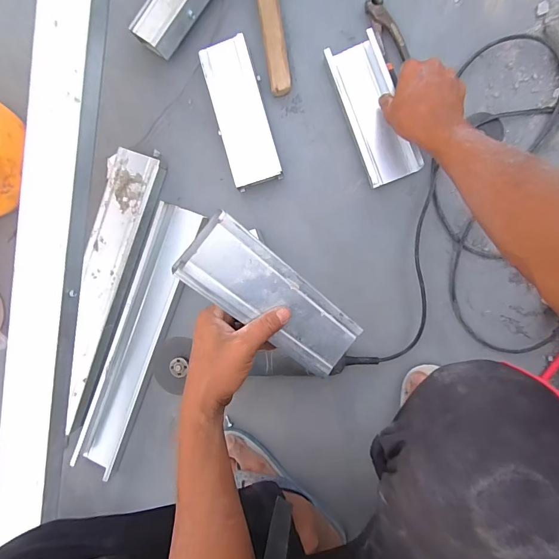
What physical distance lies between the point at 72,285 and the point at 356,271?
1.374ft

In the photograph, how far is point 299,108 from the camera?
57.6cm

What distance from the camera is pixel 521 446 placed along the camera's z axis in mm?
177

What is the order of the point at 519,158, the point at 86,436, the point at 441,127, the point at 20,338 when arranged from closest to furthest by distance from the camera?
1. the point at 519,158
2. the point at 441,127
3. the point at 20,338
4. the point at 86,436

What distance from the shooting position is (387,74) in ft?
1.698

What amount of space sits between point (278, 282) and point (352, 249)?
0.798 ft

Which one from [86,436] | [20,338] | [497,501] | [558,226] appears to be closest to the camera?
[497,501]

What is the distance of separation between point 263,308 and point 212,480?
16.6cm

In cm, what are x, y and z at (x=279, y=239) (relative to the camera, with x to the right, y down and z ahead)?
(0.0, -6.6, 58.6)

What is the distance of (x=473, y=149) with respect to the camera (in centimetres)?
35.8

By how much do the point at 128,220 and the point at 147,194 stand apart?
2.12 inches

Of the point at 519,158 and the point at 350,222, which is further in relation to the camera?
the point at 350,222

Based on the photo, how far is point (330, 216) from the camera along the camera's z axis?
0.573m

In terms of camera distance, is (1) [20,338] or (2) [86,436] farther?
(2) [86,436]

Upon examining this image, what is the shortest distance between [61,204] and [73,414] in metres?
0.401

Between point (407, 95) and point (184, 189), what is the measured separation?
1.220 ft

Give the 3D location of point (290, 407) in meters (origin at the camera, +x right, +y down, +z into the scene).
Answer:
(0.019, 0.223, 0.612)

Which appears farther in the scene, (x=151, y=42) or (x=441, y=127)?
(x=151, y=42)

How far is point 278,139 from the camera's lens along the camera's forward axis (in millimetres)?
580

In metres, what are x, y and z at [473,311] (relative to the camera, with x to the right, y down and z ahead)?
(0.301, 0.050, 0.544)

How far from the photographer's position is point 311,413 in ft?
1.980

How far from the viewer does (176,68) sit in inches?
23.62

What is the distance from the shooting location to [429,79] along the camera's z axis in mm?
434
